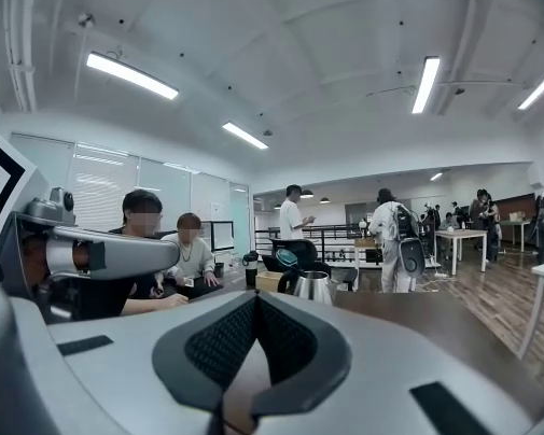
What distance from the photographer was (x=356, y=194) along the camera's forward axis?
221.09 inches

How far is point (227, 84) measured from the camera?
2.384 m

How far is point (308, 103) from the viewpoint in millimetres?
3050

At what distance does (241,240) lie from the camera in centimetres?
427.3

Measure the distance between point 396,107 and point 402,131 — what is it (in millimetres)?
574

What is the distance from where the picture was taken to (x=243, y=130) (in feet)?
8.509

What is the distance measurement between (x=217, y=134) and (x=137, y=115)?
189.2 cm

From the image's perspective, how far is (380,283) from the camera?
2.446 meters

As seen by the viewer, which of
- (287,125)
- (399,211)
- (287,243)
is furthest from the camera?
(287,125)

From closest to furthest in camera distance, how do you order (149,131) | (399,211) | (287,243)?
(287,243), (399,211), (149,131)

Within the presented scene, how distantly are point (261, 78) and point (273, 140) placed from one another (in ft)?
6.748

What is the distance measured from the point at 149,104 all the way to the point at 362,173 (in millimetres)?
4691

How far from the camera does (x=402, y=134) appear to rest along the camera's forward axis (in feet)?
9.627

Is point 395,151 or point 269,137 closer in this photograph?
point 395,151

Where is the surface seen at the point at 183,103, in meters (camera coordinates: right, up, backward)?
(-1.689, 2.208, -2.494)

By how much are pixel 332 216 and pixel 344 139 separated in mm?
3027

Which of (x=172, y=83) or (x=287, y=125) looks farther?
(x=287, y=125)

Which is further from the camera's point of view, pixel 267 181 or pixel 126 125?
pixel 267 181

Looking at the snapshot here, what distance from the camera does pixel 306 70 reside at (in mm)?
2206

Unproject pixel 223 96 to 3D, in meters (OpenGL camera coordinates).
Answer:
(-0.905, 2.329, -2.593)

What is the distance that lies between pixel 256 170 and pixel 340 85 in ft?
10.456

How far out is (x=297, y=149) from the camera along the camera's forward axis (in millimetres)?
4238

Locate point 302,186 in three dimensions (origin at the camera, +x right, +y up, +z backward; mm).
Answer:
(806, 815, -4254)
